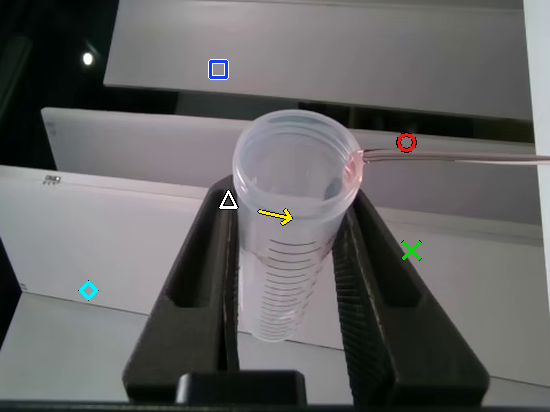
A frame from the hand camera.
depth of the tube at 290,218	96mm.
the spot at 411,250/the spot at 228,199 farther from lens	The spot at 411,250.
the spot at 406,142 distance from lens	1001mm.
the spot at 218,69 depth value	1446mm.
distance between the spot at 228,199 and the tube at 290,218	22mm.
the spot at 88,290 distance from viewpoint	1062mm.
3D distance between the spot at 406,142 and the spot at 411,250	319mm.
